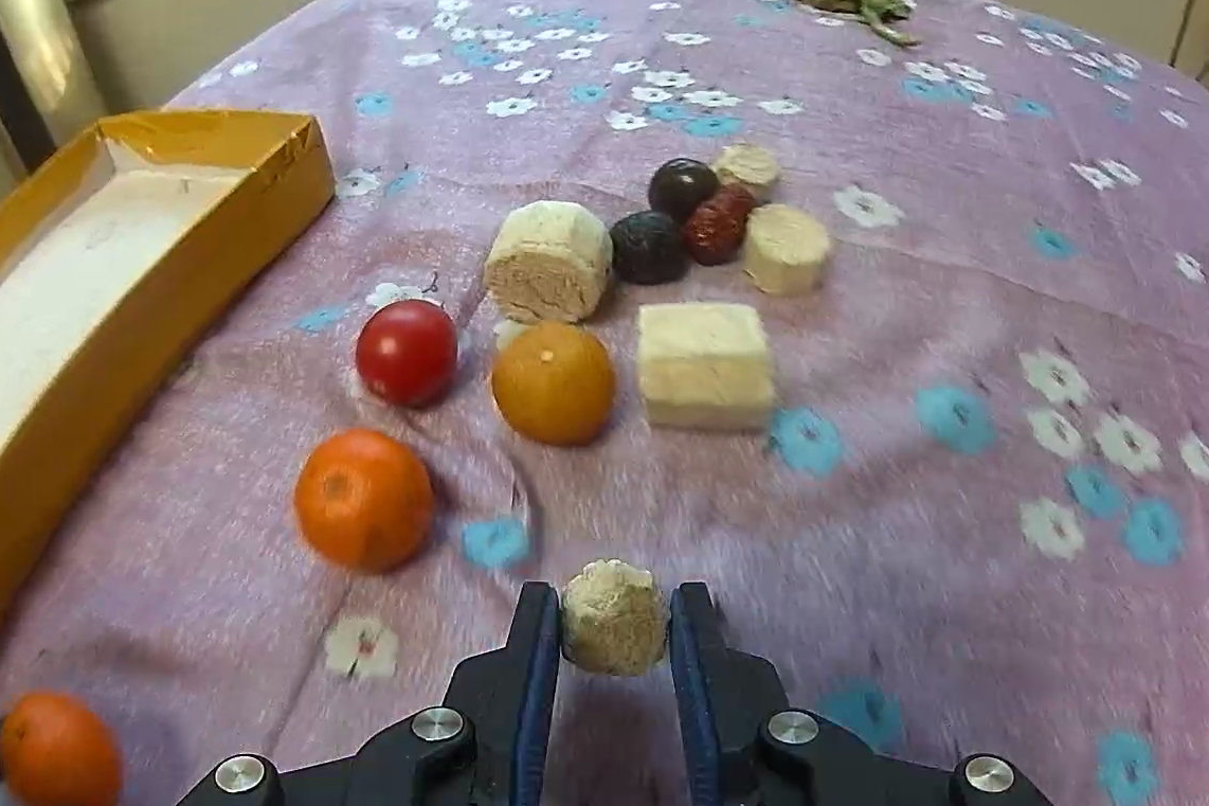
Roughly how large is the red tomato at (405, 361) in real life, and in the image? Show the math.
Actual span ≈ 3.0 cm
Opposite edges: (405, 300), (405, 405)
Span in pixels = 405 − 300 = 105 px
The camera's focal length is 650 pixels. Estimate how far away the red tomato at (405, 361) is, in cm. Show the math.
Depth = focal length × actual span ÷ span in pixels = 650 × 3.0 ÷ 105 = 18.6 cm
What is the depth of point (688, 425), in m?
0.170
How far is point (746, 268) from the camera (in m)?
0.208
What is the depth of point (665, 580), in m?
0.151
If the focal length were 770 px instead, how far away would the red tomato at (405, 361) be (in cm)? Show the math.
Depth = focal length × actual span ÷ span in pixels = 770 × 3.0 ÷ 105 = 22.0 cm
